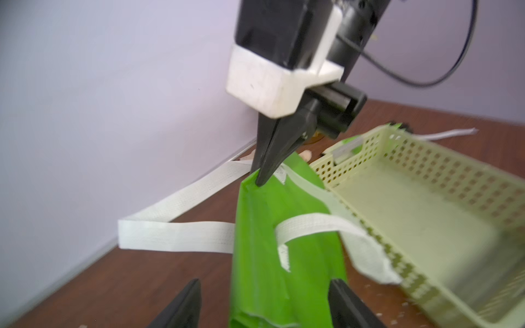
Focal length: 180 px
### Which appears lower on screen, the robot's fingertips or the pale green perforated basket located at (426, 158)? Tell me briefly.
In the photo, the robot's fingertips appear lower than the pale green perforated basket located at (426, 158).

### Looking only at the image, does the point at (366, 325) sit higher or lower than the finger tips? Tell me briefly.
In the image, the point at (366, 325) appears lower than the finger tips.

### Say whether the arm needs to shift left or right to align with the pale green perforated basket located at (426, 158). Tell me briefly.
right

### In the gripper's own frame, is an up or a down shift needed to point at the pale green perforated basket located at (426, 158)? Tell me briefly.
It's down in the gripper's frame.

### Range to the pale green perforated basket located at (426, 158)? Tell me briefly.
About 35.1cm.

